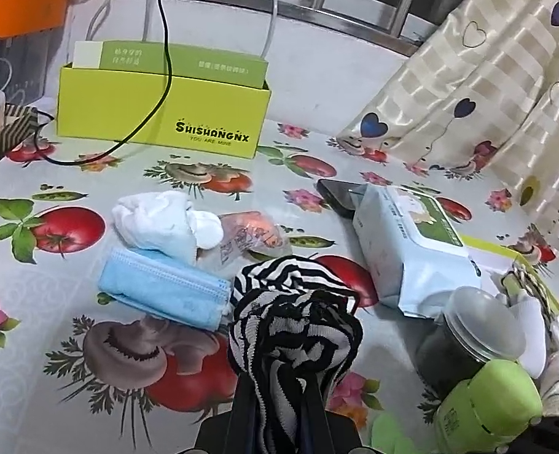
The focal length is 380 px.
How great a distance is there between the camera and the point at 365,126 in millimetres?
641

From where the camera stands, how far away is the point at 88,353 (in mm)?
196

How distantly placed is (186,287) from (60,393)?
10.3 centimetres

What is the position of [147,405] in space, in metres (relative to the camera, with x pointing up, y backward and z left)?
(-0.095, -0.180, 0.073)

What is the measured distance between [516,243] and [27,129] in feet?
2.362

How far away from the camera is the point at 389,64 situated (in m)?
0.600

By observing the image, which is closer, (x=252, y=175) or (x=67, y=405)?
(x=67, y=405)

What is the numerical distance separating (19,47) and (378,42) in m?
0.584

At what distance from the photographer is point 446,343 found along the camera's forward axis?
0.755ft

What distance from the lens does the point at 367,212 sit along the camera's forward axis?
0.359m

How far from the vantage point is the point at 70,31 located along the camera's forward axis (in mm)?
534

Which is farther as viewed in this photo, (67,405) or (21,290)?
(21,290)

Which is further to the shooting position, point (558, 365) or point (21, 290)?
point (558, 365)

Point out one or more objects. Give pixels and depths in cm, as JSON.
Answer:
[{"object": "blue face mask", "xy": [165, 289], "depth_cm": 22.9}, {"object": "yellow-green box", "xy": [165, 108], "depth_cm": 44.0}, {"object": "black-and-white striped sock", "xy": [297, 332], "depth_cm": 11.5}]

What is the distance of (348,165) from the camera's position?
0.581 m

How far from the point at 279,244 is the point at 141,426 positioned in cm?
17.2

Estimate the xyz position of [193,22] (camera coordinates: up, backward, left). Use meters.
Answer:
(0.349, -0.557, 0.138)

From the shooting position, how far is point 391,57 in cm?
59.4
